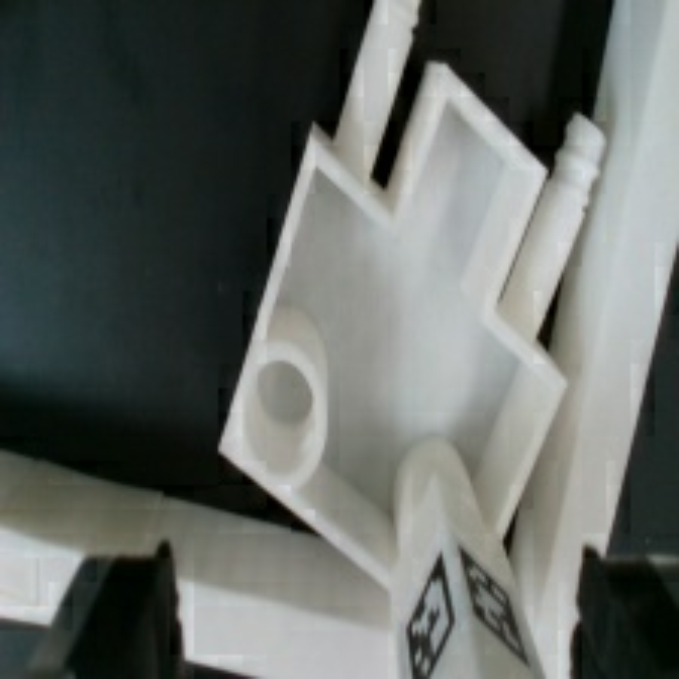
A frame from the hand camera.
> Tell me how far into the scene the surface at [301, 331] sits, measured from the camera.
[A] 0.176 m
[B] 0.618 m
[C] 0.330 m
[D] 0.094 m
[A] 0.176 m
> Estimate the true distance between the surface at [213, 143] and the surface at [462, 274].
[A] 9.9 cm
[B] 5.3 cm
[A] 9.9 cm
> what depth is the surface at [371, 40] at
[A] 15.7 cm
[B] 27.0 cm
[A] 15.7 cm
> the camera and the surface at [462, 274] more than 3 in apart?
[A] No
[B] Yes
[B] Yes
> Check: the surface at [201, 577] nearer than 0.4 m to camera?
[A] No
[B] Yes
[B] Yes
